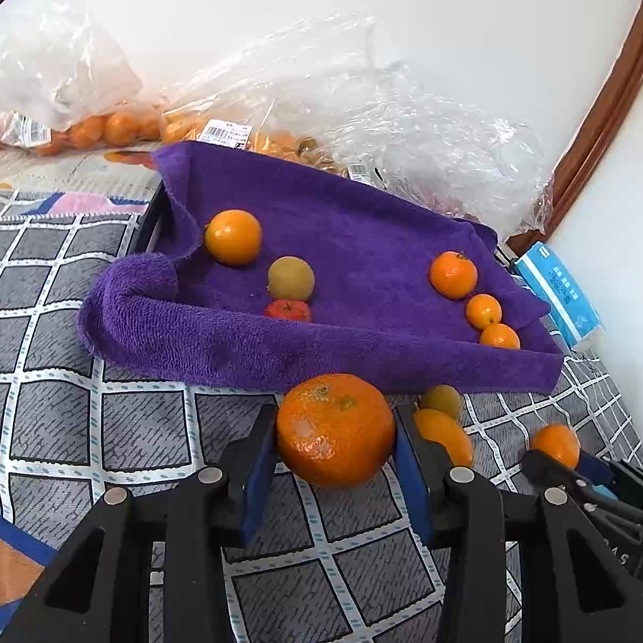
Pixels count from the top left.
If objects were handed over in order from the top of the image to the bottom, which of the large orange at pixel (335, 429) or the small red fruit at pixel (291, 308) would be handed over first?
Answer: the small red fruit
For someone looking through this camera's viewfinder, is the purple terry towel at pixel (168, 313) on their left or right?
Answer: left
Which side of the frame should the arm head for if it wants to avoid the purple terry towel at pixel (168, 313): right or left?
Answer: right
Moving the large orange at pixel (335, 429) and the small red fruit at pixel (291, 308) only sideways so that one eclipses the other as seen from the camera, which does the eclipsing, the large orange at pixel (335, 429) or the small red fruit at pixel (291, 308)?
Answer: the large orange
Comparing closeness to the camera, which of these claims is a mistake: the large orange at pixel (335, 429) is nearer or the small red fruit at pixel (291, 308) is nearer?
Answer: the small red fruit is nearer
